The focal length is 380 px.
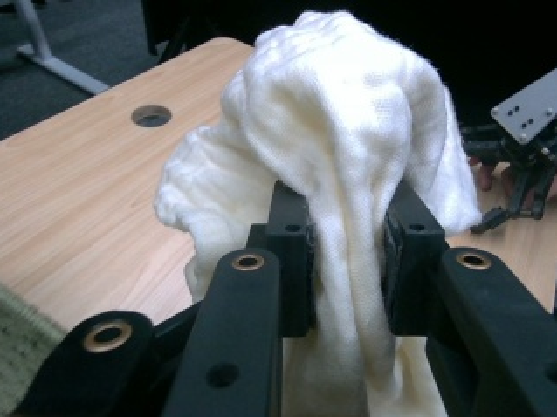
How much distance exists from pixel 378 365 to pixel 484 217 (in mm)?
378

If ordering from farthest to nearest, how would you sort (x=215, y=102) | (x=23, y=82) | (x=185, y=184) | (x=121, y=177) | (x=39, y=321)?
(x=23, y=82) > (x=215, y=102) > (x=121, y=177) > (x=39, y=321) > (x=185, y=184)

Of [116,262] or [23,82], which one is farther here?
[23,82]

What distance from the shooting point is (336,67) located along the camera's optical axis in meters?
0.091

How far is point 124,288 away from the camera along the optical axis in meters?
0.343

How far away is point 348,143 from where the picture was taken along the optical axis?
8.6cm

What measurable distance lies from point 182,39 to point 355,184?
1.548 m

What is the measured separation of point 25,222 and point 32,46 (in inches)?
63.62

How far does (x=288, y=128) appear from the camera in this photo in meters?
0.096

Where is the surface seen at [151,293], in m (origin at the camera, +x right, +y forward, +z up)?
(-0.111, 0.342, -0.075)

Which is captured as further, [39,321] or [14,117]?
[14,117]

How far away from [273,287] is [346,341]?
30mm

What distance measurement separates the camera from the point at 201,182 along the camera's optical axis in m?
0.114

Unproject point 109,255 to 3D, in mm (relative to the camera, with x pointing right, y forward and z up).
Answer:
(-156, 364, -44)

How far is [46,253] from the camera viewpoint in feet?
1.182

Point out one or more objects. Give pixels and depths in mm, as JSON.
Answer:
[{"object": "cloth", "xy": [351, 131], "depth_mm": 86}]

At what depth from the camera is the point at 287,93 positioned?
0.310 ft

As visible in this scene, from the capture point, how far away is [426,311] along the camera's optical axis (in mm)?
81
